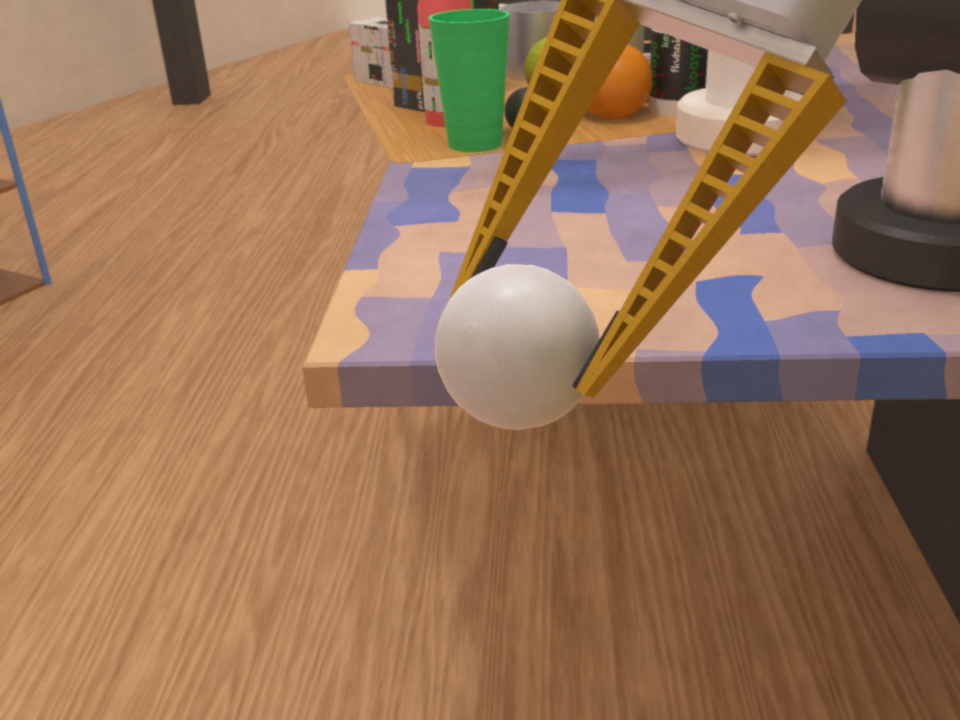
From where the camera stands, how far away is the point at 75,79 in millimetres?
3947

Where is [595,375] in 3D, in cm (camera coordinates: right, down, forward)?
(3.7, 0.5, 31.0)

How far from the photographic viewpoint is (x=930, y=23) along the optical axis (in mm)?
537

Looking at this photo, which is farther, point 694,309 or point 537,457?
point 537,457

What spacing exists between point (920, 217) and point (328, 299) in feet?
5.73

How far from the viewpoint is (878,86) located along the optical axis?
102.7cm

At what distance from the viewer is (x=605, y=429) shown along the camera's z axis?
1694 millimetres

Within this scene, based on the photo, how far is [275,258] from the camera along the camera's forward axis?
2.46 meters

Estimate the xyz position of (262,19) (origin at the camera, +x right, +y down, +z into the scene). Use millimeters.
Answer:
(-1081, -1692, 4819)

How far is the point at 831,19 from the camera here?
29.2cm

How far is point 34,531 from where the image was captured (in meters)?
1.51

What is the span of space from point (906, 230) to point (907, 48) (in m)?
0.10

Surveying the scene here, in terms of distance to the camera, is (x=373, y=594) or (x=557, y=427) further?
(x=557, y=427)

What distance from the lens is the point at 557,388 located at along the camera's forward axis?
312 millimetres

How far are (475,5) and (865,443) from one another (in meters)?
1.03

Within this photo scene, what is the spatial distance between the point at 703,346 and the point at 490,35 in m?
0.41

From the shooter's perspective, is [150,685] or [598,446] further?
[598,446]

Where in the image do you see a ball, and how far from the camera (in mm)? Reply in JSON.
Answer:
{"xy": [515, 346], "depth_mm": 306}
